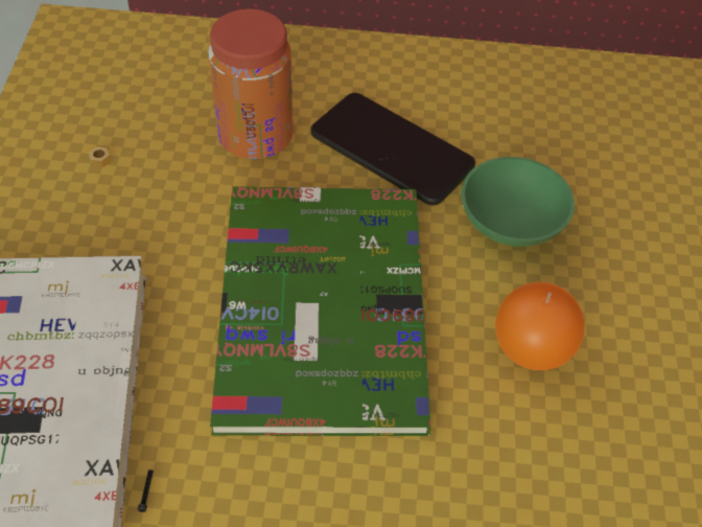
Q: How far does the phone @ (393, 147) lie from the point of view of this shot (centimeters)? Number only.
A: 89.2
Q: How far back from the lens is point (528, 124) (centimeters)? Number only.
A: 92.7
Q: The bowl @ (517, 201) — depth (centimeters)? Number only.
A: 86.2
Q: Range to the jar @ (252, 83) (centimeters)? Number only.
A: 81.3
